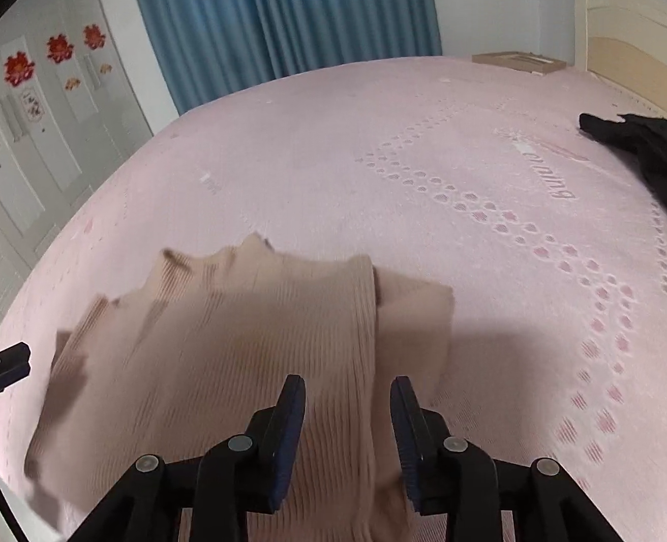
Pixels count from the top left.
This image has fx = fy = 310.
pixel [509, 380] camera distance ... 16.7 cm.
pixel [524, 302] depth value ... 20.6 cm.
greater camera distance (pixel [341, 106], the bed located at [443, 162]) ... Pixel [341, 106].
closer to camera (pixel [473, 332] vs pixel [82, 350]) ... Pixel [473, 332].
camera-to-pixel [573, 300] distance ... 19.6 cm.
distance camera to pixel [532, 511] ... 4.6 cm.
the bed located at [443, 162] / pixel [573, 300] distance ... 24.8 cm.
